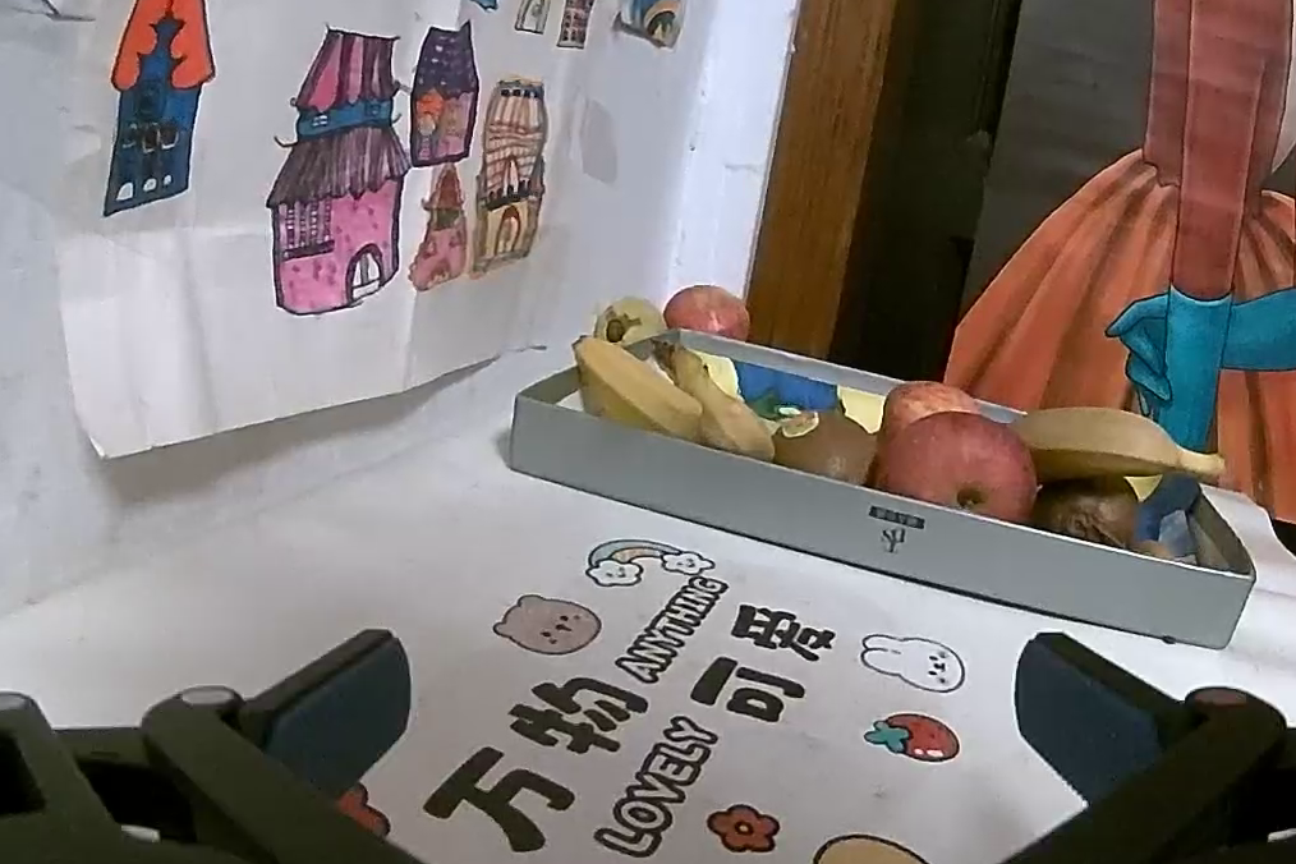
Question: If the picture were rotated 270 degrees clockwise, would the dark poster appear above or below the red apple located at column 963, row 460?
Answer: above

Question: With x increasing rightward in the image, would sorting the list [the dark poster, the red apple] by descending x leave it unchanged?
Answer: yes

